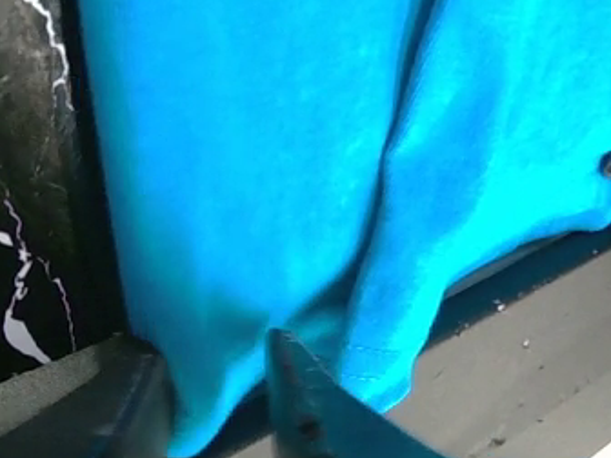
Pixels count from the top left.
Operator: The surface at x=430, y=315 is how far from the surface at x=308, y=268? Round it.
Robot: 4 centimetres
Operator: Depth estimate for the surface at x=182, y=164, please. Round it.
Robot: 11 centimetres
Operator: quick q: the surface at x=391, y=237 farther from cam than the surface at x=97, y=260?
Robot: yes
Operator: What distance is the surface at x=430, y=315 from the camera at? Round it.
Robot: 16 centimetres
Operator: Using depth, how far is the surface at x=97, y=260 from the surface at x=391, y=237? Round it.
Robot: 6 centimetres
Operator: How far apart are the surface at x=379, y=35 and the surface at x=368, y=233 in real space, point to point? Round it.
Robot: 4 centimetres
